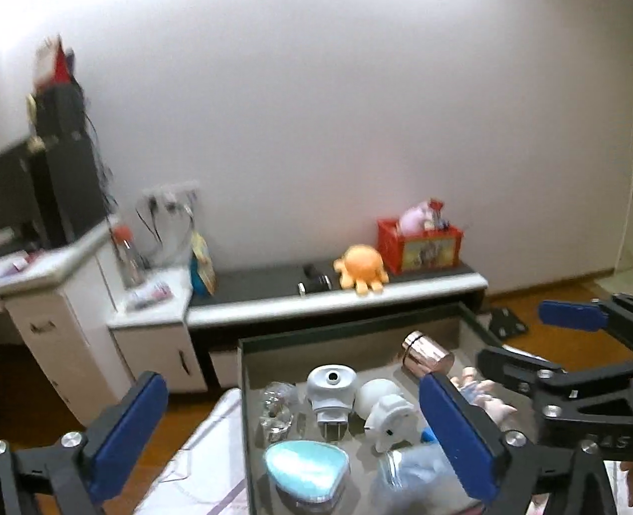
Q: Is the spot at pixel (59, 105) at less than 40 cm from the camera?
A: no
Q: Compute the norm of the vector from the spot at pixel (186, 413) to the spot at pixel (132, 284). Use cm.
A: 57.1
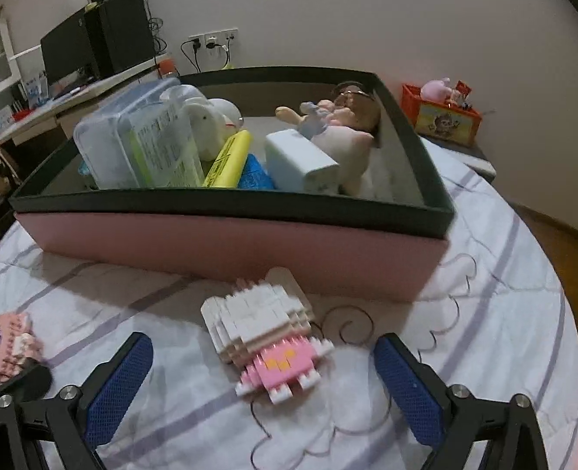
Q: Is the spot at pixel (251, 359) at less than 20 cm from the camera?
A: yes
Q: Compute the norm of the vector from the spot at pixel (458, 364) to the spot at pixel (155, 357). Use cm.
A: 14.5
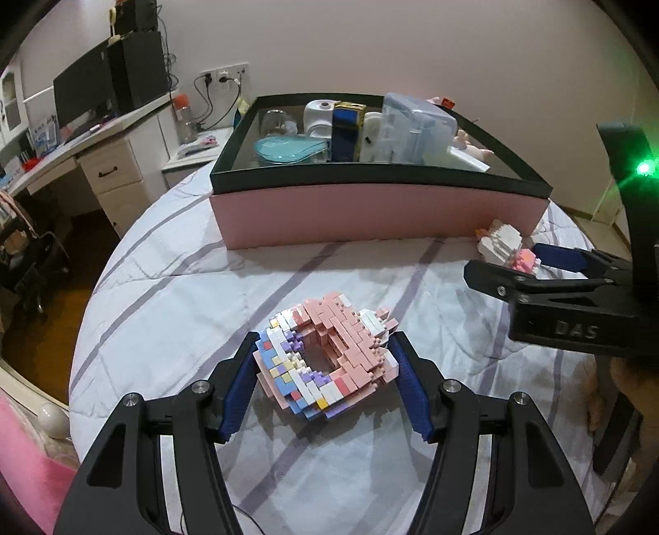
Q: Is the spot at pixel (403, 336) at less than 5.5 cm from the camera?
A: no
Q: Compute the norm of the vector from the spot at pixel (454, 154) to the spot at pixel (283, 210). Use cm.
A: 17.1
